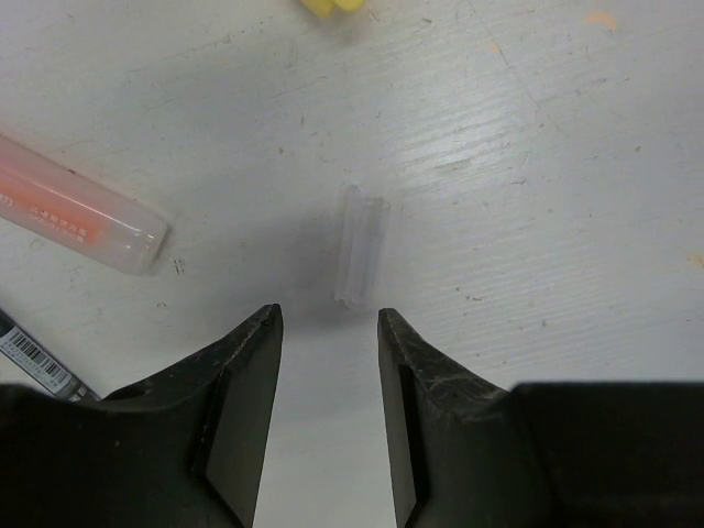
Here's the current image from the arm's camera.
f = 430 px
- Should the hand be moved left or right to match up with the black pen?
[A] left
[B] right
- [A]
